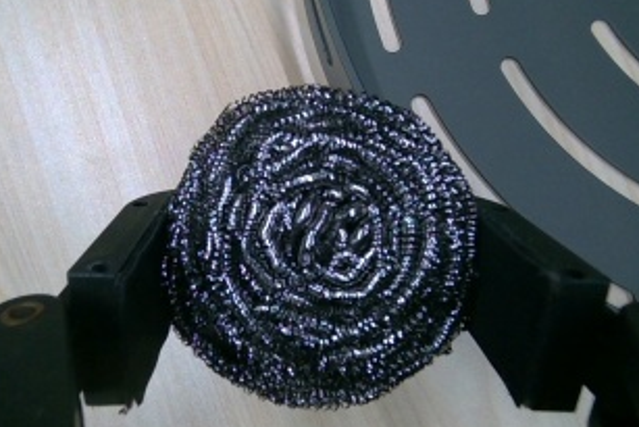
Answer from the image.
Prompt: Given a maximum jaw aperture of 20 mm, is the coiled scourer seen at [319, 271] narrow enough to be grasped between the jaws? Write 1 for yes and 0 for no.
Response: 0

Prompt: i want the coiled scourer seen at [319, 271] where the dark quarter-round slotted tray seen at [558, 71] is. how far left/right, up/down and forward/back in camera terms? (in mm) Roughly is fine.
Response: right: 112 mm; up: 63 mm; forward: 108 mm

